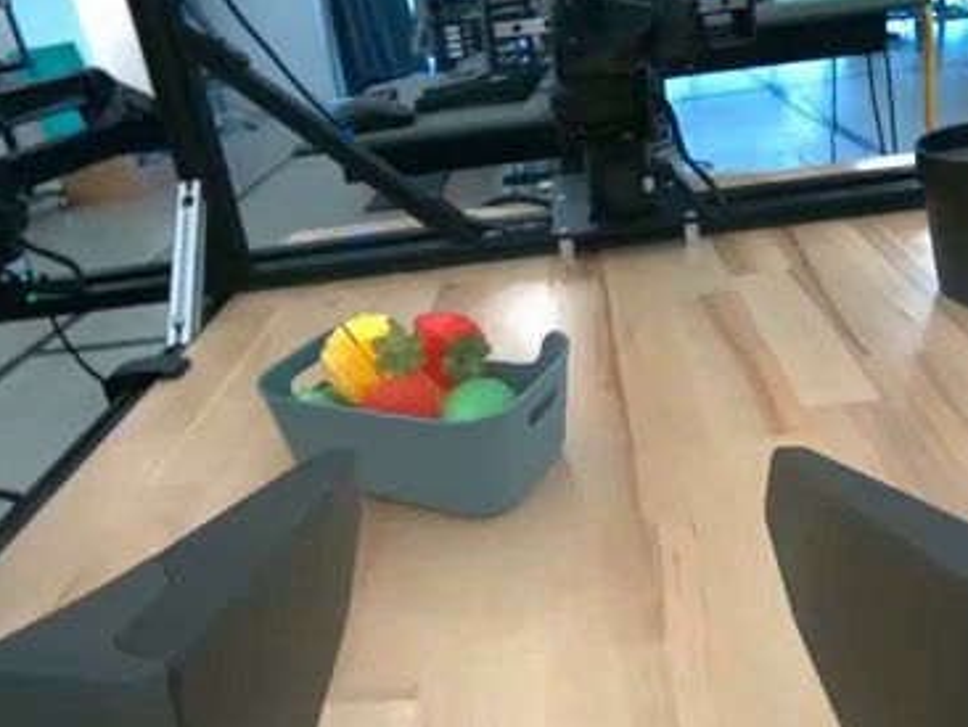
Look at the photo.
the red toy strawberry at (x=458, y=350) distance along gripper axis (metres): 0.309
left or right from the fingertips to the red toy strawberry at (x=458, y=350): left
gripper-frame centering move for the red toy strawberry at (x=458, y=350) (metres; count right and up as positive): [-0.030, -0.108]
